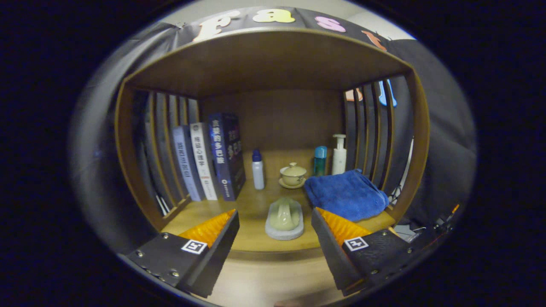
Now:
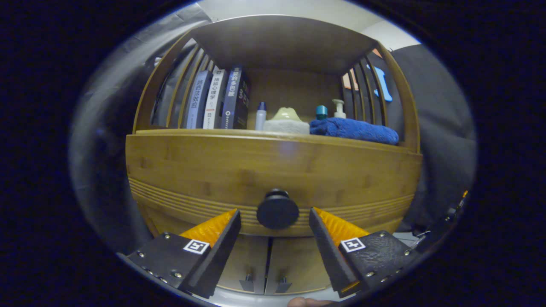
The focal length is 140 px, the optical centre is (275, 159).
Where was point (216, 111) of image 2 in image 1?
[212, 177]
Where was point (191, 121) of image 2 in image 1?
[192, 191]
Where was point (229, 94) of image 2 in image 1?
[218, 160]
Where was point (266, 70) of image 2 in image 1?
[251, 93]
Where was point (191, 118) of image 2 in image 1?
[190, 187]
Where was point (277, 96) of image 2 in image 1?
[270, 129]
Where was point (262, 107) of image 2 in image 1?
[256, 158]
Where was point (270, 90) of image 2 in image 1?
[261, 123]
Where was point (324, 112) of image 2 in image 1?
[323, 155]
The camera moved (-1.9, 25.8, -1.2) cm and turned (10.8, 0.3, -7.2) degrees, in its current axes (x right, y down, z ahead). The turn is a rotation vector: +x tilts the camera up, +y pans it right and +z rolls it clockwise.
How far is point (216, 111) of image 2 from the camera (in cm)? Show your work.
Match in image 1: (212, 177)
Lens distortion: too large to triangulate
Depth by eye ≈ 35.0 cm
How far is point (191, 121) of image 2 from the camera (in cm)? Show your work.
Match in image 1: (192, 191)
Lens distortion: too large to triangulate
Depth by eye ≈ 33.4 cm
